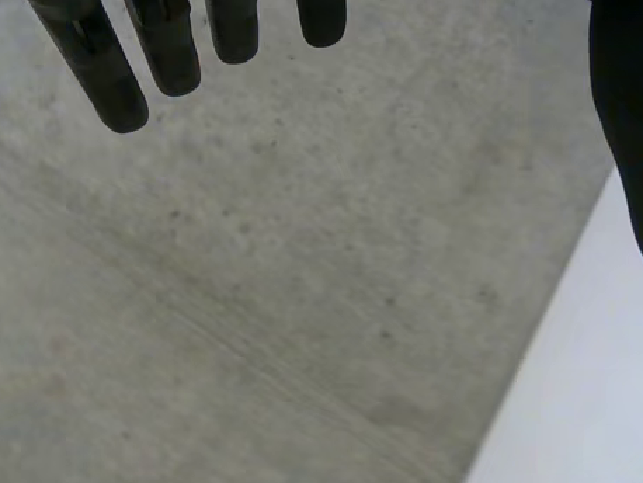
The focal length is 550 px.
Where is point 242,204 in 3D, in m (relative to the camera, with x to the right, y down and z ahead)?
(-0.091, -0.043, 0.642)

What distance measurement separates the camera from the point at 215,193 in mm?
641

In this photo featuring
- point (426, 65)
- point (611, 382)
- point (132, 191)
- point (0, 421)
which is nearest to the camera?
point (611, 382)

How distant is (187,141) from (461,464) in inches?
18.82

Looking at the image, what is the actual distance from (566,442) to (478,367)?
7.46 inches

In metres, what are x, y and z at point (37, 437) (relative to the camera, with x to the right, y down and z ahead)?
(-0.268, 0.185, 0.522)

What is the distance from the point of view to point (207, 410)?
1.829 feet

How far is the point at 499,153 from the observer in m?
0.73

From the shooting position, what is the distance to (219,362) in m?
0.58

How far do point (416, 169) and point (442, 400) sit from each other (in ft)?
0.94

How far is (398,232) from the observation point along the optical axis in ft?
2.18

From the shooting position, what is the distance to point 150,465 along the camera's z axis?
0.53 m

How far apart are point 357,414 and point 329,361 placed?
0.208 ft

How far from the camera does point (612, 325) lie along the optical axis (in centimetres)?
48.5

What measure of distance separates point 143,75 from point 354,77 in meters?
0.27

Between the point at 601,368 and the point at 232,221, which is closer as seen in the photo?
the point at 601,368

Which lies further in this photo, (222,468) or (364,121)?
(364,121)

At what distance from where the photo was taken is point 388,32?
77.0cm

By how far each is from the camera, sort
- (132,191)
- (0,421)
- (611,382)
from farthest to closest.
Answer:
(132,191), (0,421), (611,382)

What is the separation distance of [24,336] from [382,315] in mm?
372

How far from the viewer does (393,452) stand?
22.61 inches

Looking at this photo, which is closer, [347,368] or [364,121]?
[347,368]

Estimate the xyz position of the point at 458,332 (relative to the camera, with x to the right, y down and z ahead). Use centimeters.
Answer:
(15.9, 10.5, 63.4)
